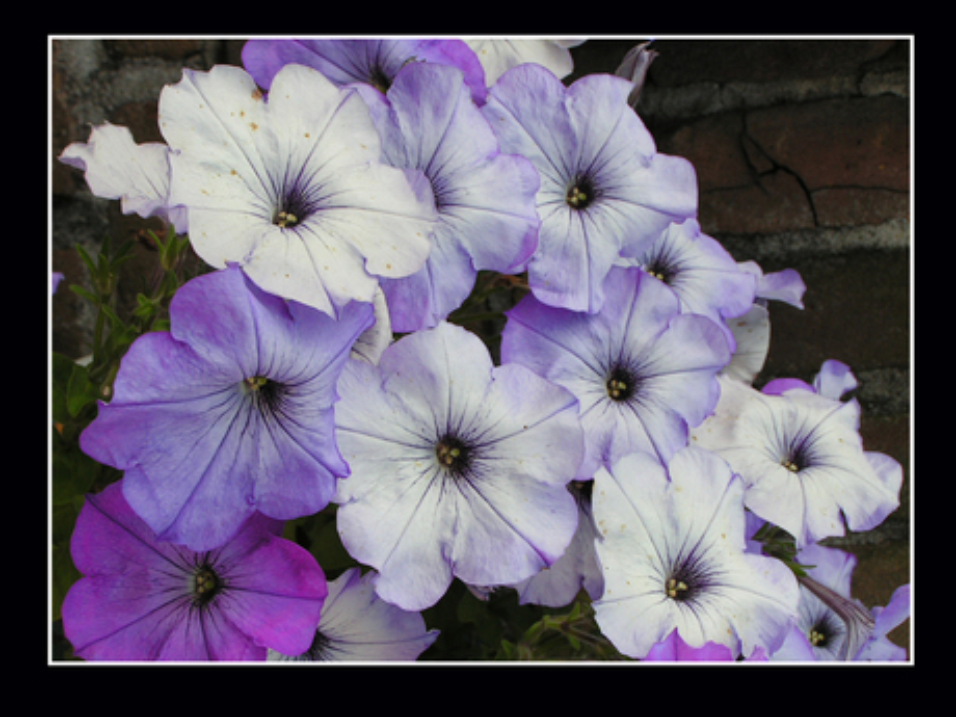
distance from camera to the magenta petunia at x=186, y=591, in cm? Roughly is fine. 30 cm or so.
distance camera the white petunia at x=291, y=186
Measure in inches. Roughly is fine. I'd estimate 11 in.
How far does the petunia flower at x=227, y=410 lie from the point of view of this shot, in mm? Approximately 267 mm.
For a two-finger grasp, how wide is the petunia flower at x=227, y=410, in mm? I'd put it at 73 mm.
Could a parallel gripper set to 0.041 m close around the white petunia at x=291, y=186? Nope.
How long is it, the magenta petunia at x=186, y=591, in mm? 74 mm.
